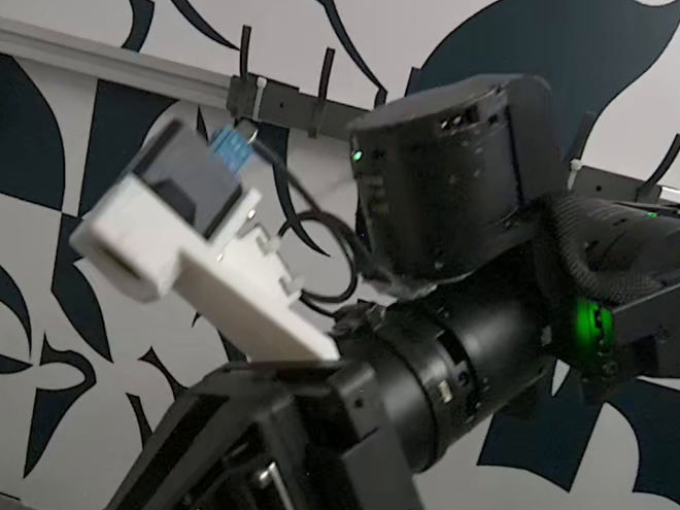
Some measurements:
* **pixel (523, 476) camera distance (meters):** 0.73
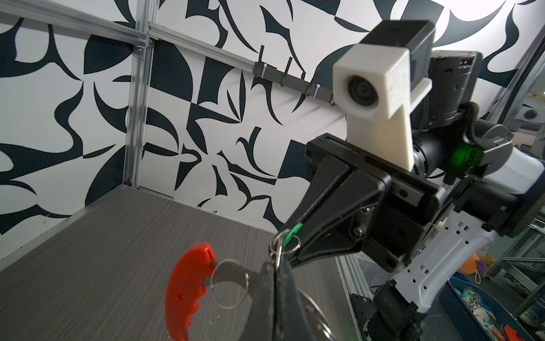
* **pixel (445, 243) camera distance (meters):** 0.38
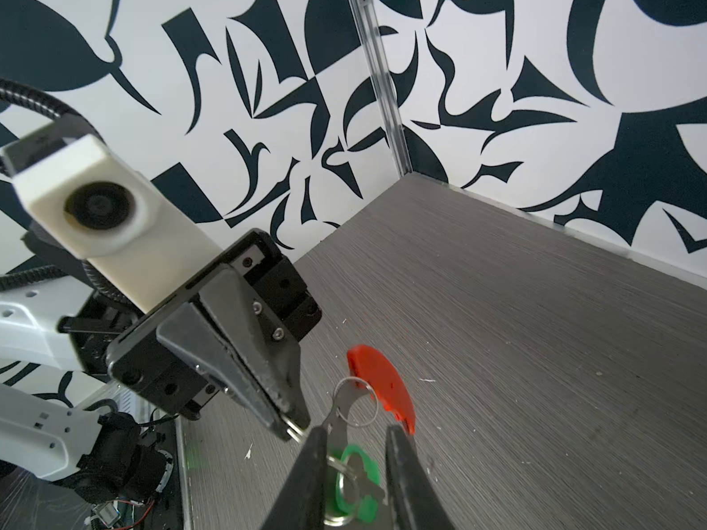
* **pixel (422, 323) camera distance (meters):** 0.49
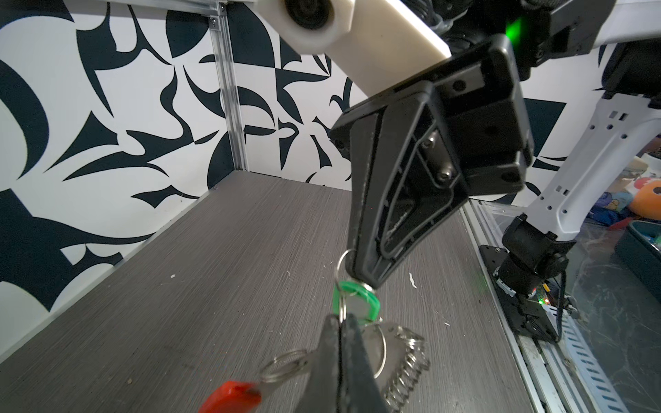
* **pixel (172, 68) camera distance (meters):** 0.53
